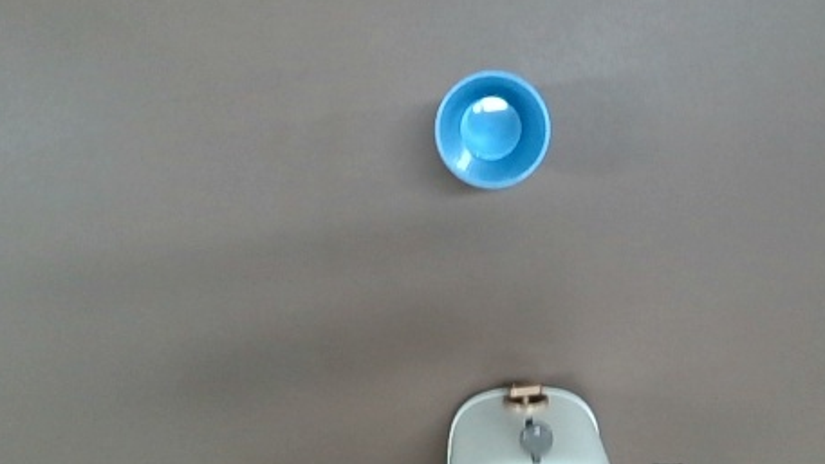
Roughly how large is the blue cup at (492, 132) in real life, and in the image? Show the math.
Real span ≈ 9.0 cm
Edge pixels: (492, 71), (492, 188)
Span in pixels = 188 - 71 = 117 px
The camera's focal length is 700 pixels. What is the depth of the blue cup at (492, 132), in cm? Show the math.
Distance = focal length · real span / span in pixels = 700 · 9.0 / 117 = 53.8 cm
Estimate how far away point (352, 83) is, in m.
0.596
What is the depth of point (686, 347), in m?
0.635
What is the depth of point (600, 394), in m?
0.641
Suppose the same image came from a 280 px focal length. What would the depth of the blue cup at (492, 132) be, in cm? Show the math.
Distance = focal length · real span / span in pixels = 280 · 9.0 / 117 = 21.5 cm
